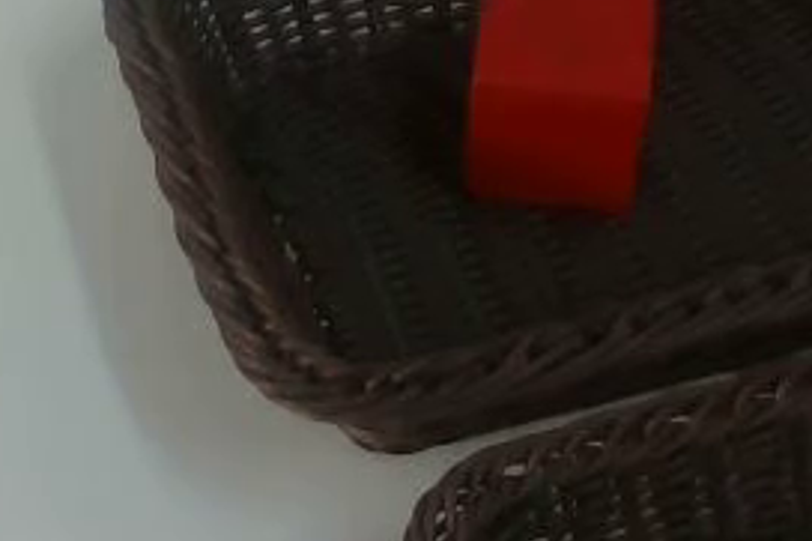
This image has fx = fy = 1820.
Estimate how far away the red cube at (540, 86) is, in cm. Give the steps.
Real span ≈ 4.8 cm
Edges: (473, 81), (648, 96)
Span in the image = √((648 - 473)² + (96 - 81)²) = 176 px
Depth = focal length × real span / span in the image = 1820 × 4.8 / 176 = 49.6 cm
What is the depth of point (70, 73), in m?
0.607
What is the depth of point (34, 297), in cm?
55.2
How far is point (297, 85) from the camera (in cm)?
58.0
